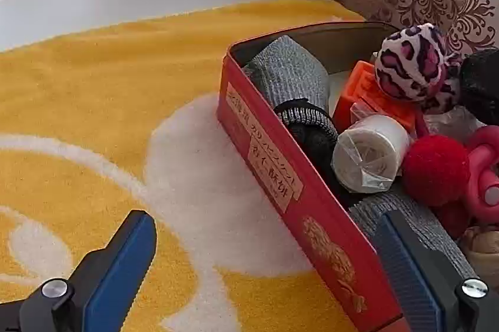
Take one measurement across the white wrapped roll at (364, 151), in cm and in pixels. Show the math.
Real size ≈ 3.7 cm
Edges: (336, 141), (400, 165)
Size in the image = sqrt((400 - 336)^2 + (165 - 141)^2) = 68 px
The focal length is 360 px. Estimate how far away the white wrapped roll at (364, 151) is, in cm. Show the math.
Depth = focal length * real size / size in the image = 360 * 3.7 / 68 = 19.6 cm
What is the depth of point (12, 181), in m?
0.201
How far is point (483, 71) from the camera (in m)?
0.122
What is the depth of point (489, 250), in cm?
16.7
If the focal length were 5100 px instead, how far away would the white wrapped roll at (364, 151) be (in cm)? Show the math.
Depth = focal length * real size / size in the image = 5100 * 3.7 / 68 = 277.5 cm
